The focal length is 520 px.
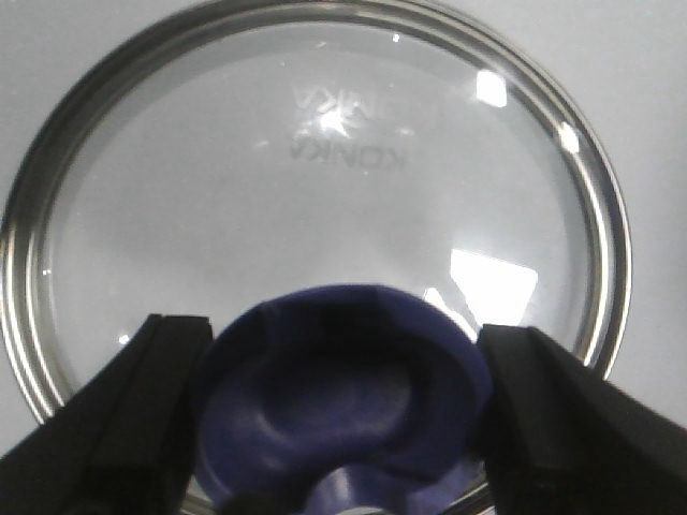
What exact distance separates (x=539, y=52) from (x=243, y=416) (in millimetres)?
123

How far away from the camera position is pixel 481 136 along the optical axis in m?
0.153

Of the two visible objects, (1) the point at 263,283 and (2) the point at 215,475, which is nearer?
(2) the point at 215,475

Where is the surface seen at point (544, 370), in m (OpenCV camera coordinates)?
(0.035, 0.024, 0.093)

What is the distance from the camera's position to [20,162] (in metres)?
0.143

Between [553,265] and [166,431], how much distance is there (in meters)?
0.129

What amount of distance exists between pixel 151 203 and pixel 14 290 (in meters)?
0.044

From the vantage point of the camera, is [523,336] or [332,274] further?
[332,274]

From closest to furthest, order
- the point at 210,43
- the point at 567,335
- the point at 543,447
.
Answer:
the point at 543,447 < the point at 210,43 < the point at 567,335

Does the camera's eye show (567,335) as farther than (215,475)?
Yes

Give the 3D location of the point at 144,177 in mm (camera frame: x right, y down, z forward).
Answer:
(-56, -16, 147)

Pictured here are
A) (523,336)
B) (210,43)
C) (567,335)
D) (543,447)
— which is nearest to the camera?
(543,447)

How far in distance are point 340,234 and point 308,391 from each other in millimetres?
72

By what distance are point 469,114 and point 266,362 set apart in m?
0.097

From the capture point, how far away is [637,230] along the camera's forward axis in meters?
0.166

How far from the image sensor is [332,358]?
91 mm

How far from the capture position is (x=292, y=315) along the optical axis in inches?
3.39

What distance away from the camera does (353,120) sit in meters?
0.148

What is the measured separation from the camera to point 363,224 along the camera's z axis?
0.157 m

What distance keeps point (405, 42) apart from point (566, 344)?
0.352 ft

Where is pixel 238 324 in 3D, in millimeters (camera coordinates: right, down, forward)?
(-17, 15, 86)

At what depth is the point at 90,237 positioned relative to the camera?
0.151 metres

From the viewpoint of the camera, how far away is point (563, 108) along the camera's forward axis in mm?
152
